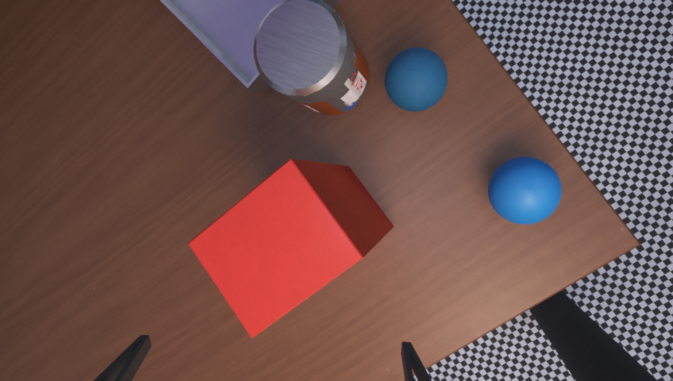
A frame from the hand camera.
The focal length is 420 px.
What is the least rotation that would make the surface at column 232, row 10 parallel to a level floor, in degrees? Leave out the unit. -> 0
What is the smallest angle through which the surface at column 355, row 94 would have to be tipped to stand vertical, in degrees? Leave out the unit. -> 0
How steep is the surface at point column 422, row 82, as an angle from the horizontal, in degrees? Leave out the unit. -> 24
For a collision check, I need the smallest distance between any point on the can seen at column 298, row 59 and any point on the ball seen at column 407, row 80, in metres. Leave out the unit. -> 0.019
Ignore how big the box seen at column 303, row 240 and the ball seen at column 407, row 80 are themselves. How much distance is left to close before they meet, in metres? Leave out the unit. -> 0.073
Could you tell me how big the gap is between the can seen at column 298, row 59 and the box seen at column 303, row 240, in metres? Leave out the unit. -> 0.052
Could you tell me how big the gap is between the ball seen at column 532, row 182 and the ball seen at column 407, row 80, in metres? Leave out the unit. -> 0.077
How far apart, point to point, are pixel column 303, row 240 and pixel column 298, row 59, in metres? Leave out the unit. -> 0.141
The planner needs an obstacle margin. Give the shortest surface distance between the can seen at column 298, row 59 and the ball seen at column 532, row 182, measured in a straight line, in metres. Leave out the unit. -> 0.139
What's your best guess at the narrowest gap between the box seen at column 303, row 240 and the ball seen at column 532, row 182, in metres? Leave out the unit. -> 0.089
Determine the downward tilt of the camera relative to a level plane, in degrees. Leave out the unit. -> 76
